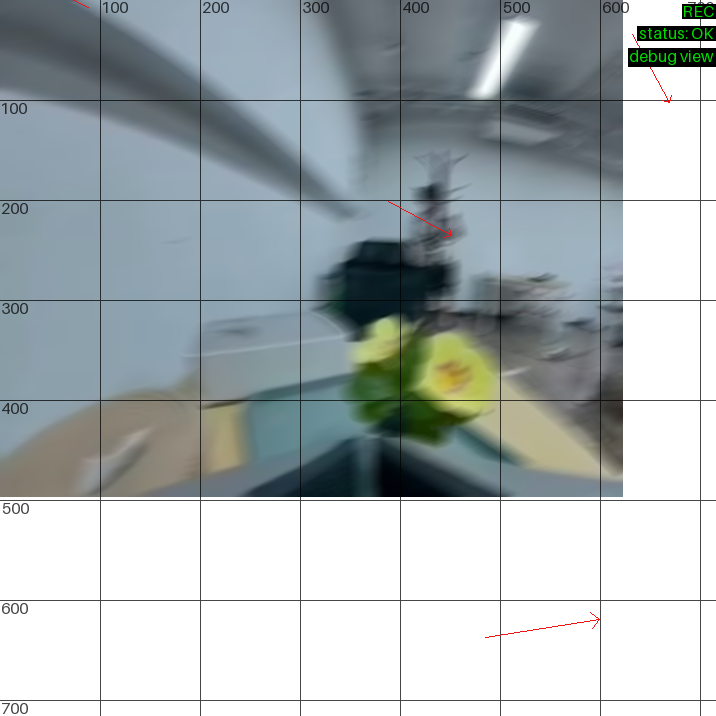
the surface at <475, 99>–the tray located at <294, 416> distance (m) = 4.17
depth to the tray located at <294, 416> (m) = 0.26
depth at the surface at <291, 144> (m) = 1.41
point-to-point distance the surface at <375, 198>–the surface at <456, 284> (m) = 1.93
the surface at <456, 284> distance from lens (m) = 3.61
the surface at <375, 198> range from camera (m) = 4.04
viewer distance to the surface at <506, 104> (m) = 2.68
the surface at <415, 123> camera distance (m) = 3.79
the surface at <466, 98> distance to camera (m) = 2.97
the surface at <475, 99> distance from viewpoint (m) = 2.93
